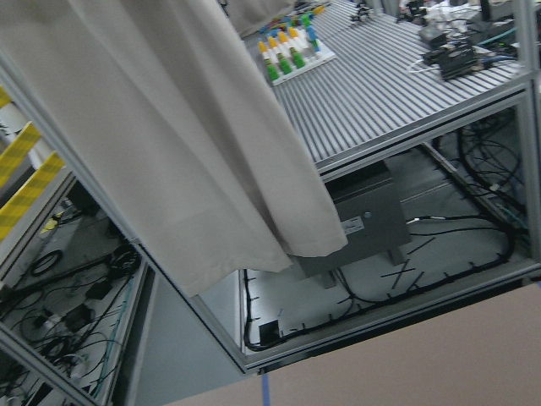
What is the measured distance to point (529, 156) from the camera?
3.573 feet

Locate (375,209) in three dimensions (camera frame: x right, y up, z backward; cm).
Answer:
(35.9, -1.6, -134.0)

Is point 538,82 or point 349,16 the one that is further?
point 349,16

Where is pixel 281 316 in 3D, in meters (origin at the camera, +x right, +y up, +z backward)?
(0.044, -0.472, -1.650)

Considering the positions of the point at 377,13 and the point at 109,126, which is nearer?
the point at 109,126

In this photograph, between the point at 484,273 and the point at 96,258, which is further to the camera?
the point at 96,258

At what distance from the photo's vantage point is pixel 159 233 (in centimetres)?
110.8

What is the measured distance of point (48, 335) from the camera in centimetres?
218.7

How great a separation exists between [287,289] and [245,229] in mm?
732

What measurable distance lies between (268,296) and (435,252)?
0.735 m

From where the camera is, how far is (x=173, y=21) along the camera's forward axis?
2.811 ft

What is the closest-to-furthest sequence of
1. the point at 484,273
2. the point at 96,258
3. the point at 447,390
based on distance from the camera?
the point at 447,390, the point at 484,273, the point at 96,258

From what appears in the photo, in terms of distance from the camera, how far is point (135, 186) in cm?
104.5

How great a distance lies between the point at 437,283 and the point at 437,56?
773 millimetres

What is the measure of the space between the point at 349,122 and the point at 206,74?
48.3 centimetres

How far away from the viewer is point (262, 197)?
107.8 cm

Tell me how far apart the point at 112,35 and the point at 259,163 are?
43.0 centimetres

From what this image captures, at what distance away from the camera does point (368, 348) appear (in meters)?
0.540

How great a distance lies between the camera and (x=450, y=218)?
5.311 feet

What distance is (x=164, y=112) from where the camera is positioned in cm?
87.2

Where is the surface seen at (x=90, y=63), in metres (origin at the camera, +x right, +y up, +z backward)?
(-0.415, 0.327, -0.906)

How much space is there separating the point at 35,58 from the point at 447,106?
0.992 m

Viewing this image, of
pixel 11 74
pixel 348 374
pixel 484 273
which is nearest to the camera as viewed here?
pixel 348 374
